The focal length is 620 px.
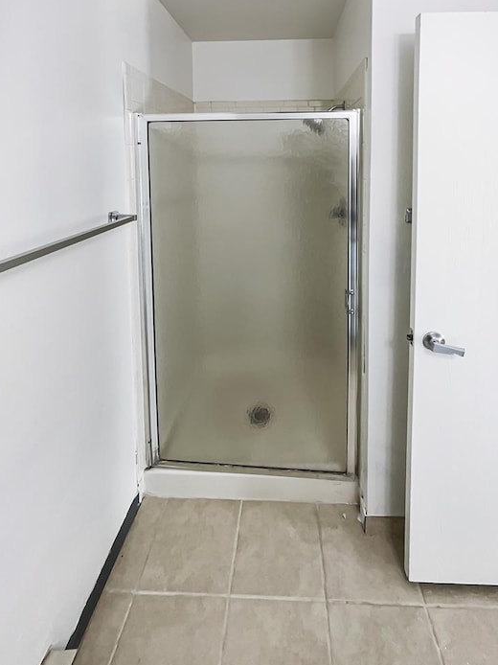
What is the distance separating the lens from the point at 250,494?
2.57 metres

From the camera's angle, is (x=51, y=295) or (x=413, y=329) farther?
(x=413, y=329)

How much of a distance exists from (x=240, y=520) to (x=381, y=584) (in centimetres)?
62

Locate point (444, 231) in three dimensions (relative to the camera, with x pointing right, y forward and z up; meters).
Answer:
(0.59, 1.86, 0.30)

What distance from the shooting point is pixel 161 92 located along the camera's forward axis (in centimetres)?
279

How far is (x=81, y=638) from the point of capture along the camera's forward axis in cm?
181

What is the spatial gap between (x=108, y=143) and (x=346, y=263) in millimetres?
964

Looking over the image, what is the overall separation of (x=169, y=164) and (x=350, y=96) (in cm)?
88

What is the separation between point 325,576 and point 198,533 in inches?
20.6

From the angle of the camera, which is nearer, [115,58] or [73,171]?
[73,171]

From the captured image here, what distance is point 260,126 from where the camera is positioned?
7.68ft

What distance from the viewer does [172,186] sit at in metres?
2.47

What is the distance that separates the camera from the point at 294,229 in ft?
7.89

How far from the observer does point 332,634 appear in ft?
5.90

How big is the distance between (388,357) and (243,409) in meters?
0.67

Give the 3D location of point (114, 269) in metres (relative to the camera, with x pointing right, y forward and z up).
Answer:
(-0.47, 2.21, 0.22)

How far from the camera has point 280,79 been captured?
3.68m

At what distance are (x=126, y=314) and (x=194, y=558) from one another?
3.04ft

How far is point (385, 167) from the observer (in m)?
2.16

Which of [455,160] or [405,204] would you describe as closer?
[455,160]

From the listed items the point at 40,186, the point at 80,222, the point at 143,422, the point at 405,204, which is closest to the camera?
the point at 40,186

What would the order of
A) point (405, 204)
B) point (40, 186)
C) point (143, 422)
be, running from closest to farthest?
point (40, 186) < point (405, 204) < point (143, 422)

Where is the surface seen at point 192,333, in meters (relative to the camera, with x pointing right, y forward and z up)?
(-0.23, 2.56, -0.01)
